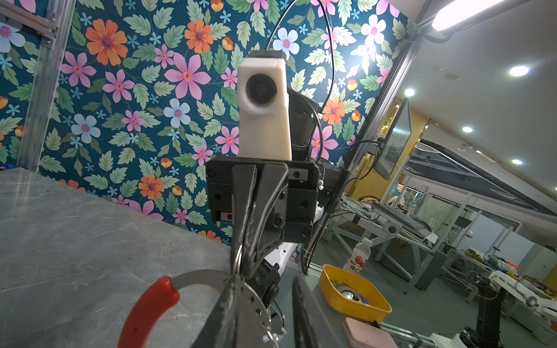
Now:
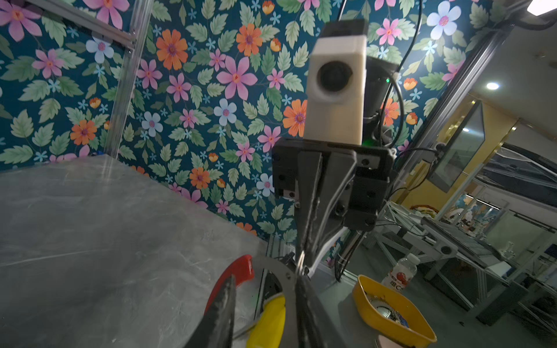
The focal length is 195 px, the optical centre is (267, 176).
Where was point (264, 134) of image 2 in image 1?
[222, 136]
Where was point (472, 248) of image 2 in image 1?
[412, 224]
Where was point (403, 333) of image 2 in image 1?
[365, 311]
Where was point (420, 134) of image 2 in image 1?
[364, 129]
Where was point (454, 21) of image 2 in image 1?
[382, 32]
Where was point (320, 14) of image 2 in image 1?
[270, 16]
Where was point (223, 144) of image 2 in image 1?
[177, 148]
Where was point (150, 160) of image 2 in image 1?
[86, 171]
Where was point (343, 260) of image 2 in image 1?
[309, 253]
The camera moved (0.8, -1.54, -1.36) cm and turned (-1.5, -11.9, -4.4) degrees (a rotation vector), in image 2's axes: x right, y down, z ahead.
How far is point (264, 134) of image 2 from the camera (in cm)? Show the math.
In image 1: (222, 136)
Lens distortion: small
Corrected for the turn = (222, 136) rotated by (1.5, 11.9, 4.4) degrees = (266, 130)
Parallax in y = 130 - 134 = -4 px, too small to triangulate
Depth by eye: about 71.6 cm
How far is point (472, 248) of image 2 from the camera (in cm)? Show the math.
In image 1: (412, 224)
Lens distortion: small
Corrected for the turn = (412, 224) rotated by (1.5, 11.9, 4.4) degrees = (481, 243)
Parallax in x = 481 - 472 = 9 px, too small to triangulate
Depth by eye: about 47.3 cm
